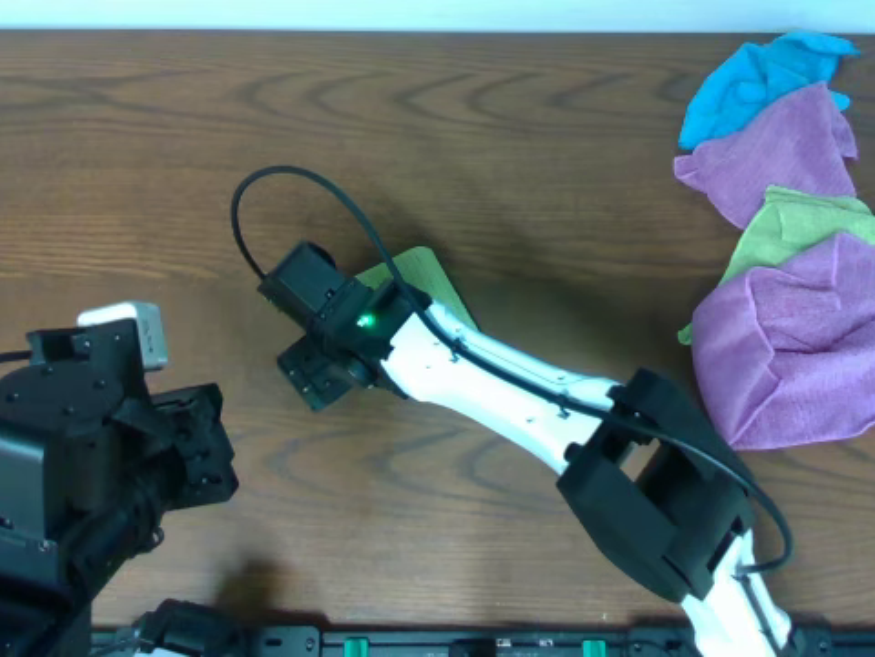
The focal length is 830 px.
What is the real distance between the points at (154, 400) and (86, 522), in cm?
10.5
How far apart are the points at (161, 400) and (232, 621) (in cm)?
28.4
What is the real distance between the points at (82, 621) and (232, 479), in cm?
13.4
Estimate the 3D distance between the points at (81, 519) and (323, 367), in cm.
38.9
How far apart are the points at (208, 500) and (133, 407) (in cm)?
7.3
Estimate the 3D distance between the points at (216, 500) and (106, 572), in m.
0.091
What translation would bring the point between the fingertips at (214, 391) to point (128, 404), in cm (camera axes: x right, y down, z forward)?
-3.1, 0.2, -7.9
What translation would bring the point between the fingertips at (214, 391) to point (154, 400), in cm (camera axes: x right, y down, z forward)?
-1.3, -0.1, -8.5
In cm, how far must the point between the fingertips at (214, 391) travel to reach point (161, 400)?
8.9
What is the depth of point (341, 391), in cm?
78.4
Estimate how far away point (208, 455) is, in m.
0.496
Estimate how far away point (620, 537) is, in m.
0.476
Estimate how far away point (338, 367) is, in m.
0.628
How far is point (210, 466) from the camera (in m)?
0.499
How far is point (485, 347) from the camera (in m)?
0.563
